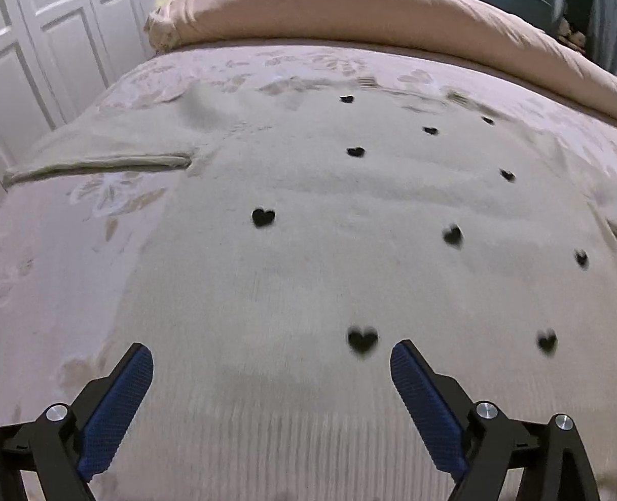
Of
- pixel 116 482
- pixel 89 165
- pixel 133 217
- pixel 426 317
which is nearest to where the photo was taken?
pixel 116 482

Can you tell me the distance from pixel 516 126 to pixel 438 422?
1.742 ft

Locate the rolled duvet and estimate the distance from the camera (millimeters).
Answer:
(372, 6), 566 millimeters

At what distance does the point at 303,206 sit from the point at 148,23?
0.767m

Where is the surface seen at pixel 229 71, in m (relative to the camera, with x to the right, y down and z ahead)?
(-0.136, -0.331, 0.498)

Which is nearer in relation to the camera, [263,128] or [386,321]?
[386,321]

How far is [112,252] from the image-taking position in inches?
9.51

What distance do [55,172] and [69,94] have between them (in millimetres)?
977

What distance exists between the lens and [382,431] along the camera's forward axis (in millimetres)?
166

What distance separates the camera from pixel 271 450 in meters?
0.157

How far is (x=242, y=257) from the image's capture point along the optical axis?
0.798ft

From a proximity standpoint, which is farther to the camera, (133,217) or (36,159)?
(36,159)

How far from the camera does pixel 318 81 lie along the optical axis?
0.456 metres

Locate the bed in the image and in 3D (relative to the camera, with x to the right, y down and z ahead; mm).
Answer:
(33,286), at (-261, 32, 214)

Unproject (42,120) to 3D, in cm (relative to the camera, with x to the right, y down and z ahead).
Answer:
(-96.1, -50.5, 77.5)

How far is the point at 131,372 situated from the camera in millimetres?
85

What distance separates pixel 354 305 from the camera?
8.65 inches

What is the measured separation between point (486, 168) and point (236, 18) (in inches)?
25.74

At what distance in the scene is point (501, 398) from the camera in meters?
0.174
